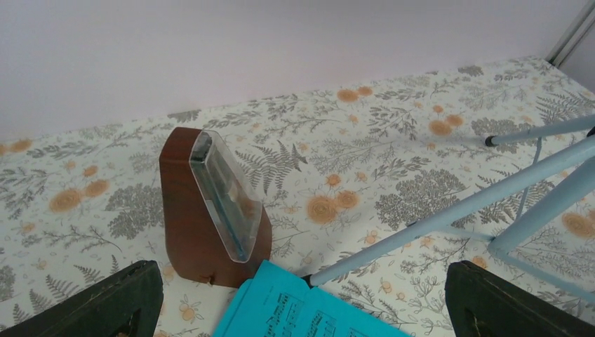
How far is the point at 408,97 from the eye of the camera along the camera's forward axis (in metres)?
0.598

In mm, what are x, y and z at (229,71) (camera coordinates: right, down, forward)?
(-118, -165, 519)

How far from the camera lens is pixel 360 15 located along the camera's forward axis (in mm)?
509

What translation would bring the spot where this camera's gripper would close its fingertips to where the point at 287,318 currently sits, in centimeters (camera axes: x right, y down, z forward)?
(-1.4, 12.9, 23.2)

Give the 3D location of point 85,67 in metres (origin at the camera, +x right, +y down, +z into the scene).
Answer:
(-0.316, -0.148, 0.447)

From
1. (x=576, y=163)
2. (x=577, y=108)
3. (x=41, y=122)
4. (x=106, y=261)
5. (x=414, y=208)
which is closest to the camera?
(x=576, y=163)

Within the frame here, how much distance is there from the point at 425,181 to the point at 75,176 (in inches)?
21.02

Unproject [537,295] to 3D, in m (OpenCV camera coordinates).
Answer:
(0.288, 0.154, 0.363)

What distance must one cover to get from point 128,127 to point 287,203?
0.317 meters

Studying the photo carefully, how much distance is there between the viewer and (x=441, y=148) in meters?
0.512

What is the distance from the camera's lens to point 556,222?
42.6cm

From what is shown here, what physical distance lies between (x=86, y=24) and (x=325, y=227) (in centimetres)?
42.4

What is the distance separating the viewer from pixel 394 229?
41.4 centimetres

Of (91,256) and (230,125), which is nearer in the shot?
(91,256)

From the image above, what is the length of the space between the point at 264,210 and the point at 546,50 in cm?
79.1

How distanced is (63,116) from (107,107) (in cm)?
6.8

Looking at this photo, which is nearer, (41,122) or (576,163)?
(576,163)

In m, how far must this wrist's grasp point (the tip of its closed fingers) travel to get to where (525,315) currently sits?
0.056

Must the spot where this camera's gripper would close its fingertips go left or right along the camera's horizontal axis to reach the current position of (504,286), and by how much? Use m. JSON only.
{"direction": "right", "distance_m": 0.048}

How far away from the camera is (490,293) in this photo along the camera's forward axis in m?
0.072

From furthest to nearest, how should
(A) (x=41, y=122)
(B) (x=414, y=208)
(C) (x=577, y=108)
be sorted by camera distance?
(C) (x=577, y=108) → (A) (x=41, y=122) → (B) (x=414, y=208)

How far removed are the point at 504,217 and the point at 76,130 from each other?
2.280ft

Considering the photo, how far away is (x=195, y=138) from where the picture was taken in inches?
9.31

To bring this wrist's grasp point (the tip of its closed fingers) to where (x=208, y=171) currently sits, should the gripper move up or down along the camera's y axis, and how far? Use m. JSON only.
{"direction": "up", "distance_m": 0.031}

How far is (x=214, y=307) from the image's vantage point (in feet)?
1.131

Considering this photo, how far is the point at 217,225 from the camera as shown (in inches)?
10.78
